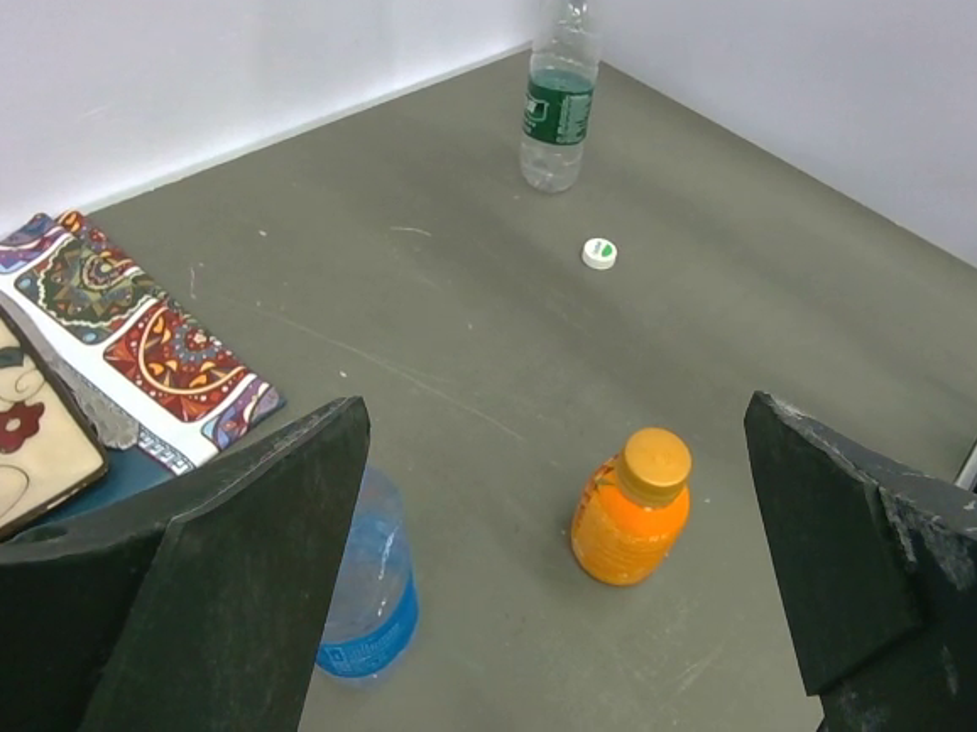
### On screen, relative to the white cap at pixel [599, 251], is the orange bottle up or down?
Down.

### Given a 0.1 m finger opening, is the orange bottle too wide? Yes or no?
No.

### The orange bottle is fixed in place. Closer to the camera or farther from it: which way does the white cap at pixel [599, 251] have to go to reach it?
Closer.

